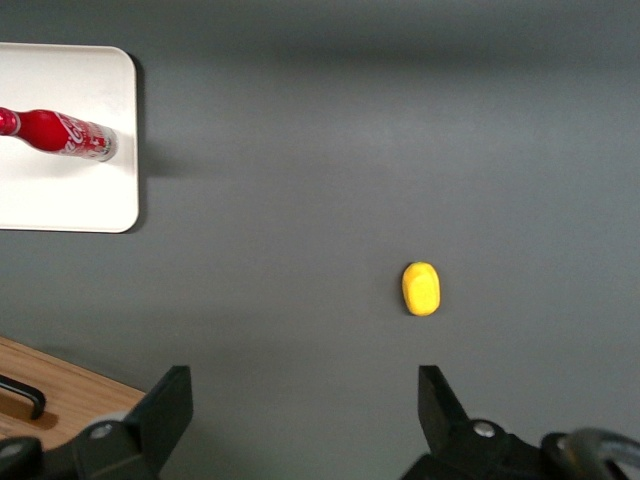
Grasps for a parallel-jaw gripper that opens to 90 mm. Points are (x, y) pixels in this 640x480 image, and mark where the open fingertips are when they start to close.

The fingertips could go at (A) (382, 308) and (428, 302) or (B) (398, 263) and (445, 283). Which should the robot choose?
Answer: B

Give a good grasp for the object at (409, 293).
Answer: [[394, 287], [441, 286]]

